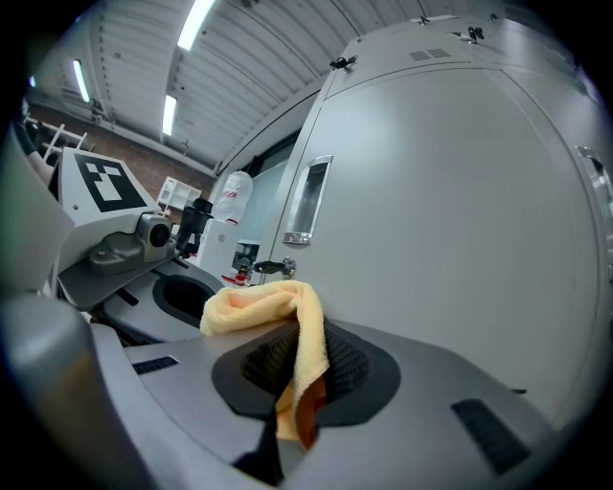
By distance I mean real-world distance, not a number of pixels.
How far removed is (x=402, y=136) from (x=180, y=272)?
0.229m

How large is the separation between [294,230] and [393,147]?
0.124 m

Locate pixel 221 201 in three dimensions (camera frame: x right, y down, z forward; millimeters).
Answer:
(-875, -437, 1295)

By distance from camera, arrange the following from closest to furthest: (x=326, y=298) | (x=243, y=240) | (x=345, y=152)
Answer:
(x=326, y=298), (x=345, y=152), (x=243, y=240)

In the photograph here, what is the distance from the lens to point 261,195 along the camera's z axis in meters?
2.339

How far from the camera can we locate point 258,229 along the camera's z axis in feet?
6.712

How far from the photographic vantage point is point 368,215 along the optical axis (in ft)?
0.346

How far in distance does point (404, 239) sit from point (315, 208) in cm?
8.8

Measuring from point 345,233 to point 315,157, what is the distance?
0.381 ft

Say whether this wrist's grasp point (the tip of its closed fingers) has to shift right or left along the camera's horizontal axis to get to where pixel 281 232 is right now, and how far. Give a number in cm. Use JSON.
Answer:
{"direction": "left", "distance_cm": 2.6}

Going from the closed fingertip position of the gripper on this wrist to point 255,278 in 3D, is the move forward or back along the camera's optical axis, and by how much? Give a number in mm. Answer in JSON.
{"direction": "forward", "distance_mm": 70}

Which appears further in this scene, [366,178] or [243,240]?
[243,240]

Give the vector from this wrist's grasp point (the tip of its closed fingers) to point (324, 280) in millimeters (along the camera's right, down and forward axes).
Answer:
(19, -24, 10)

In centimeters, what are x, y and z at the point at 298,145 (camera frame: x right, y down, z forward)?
(-1.7, -15.7, 20.3)

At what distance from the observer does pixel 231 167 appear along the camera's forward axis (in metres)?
3.675

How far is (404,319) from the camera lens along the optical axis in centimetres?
7.2

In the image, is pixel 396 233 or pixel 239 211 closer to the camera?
pixel 396 233

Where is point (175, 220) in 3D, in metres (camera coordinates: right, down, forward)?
(-4.050, -0.742, 3.461)

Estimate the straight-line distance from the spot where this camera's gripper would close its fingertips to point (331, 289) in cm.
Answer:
3.1

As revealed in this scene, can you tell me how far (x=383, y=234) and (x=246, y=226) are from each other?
8.322 feet

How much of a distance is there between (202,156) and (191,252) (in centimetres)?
358.8

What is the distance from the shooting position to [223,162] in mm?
3808

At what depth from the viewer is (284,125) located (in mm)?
2108

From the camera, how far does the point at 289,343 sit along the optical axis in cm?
8.4

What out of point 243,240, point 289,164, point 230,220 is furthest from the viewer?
point 243,240

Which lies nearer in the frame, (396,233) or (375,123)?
(396,233)

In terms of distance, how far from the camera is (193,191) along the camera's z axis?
3.711m
